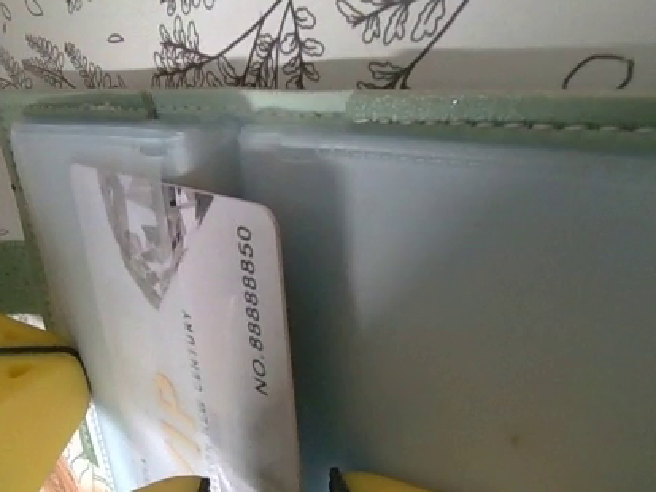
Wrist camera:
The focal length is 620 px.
<question>For this image, determine the depth of point (239, 157). Answer in a sentence.</question>
<answer>Point (239, 157) sits about 8.7 cm away.</answer>
<question>Say which is more distant from the camera: point (169, 443) or point (262, 438). Tell me briefly.</question>
<answer>Point (169, 443), I'd say.</answer>
<question>distance from camera to point (367, 281)? Answer in a sentence.</question>
<answer>I'd say 7.9 cm.</answer>
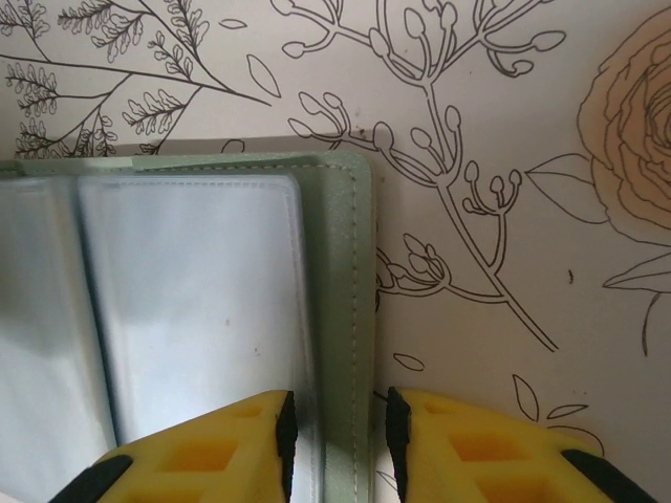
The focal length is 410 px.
<question>For this image, determine the depth of point (450, 84). Answer in a sentence.</question>
<answer>Point (450, 84) sits about 7.6 cm away.</answer>
<question>Say which is more distant from the camera: point (208, 436) or point (128, 311). Tell me briefly.</question>
<answer>Point (128, 311), I'd say.</answer>
<question>distance from camera to point (352, 191)? Answer in a sentence.</question>
<answer>I'd say 8.4 cm.</answer>
